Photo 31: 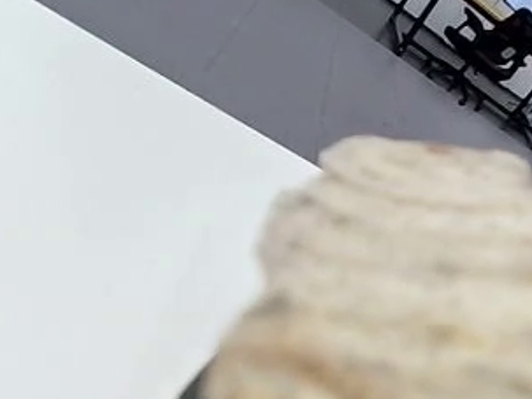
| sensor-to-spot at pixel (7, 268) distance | 0.298 m |
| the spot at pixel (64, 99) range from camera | 0.411 m |
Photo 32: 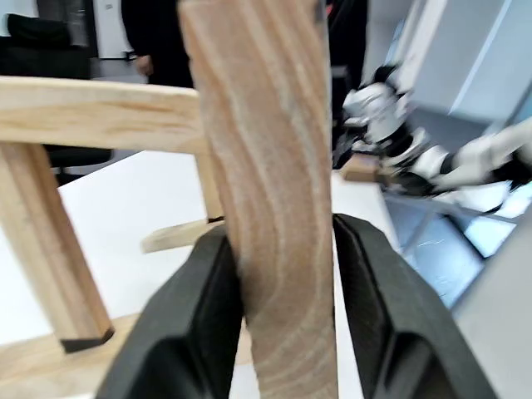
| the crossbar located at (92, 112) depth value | 0.090 m |
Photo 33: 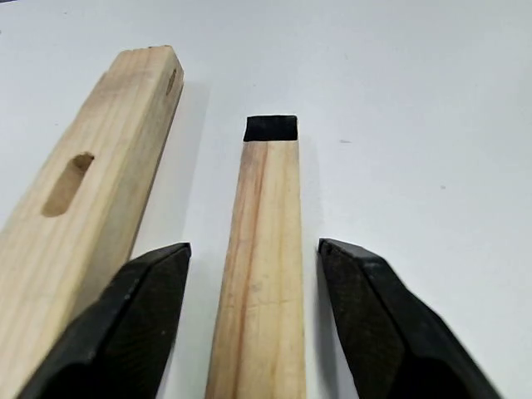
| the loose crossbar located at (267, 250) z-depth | 0.089 m |
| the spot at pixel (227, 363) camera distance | 0.073 m |
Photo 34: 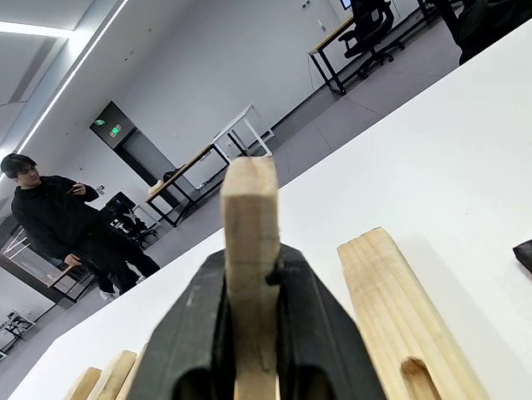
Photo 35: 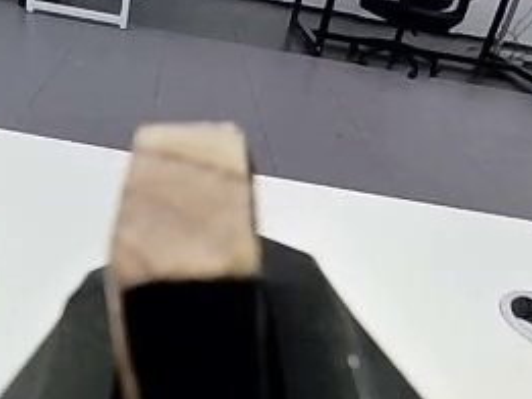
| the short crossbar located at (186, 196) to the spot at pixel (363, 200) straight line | 0.394 m |
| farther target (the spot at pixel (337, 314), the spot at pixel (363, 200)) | the spot at pixel (363, 200) |
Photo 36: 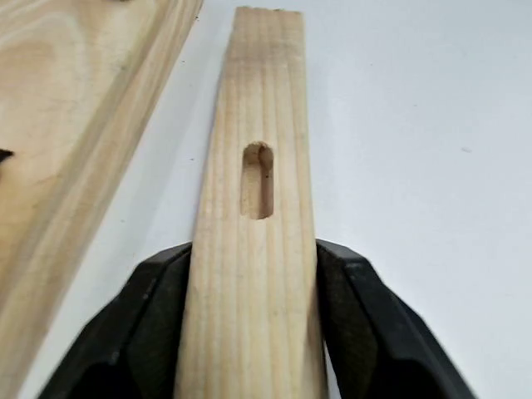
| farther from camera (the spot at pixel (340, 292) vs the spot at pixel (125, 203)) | the spot at pixel (125, 203) |
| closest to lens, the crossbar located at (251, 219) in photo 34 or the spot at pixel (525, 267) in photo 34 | the crossbar located at (251, 219) in photo 34 |
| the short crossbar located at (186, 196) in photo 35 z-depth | 0.066 m |
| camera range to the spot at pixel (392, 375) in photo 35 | 0.068 m |
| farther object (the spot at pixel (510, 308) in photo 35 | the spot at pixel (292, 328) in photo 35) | the spot at pixel (510, 308) in photo 35 |
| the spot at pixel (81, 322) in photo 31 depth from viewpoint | 0.292 m |
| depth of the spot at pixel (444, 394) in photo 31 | 0.051 m |
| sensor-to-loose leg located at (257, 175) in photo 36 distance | 0.104 m |
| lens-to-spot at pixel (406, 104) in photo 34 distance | 0.374 m |
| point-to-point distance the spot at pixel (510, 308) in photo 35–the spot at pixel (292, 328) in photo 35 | 0.340 m |
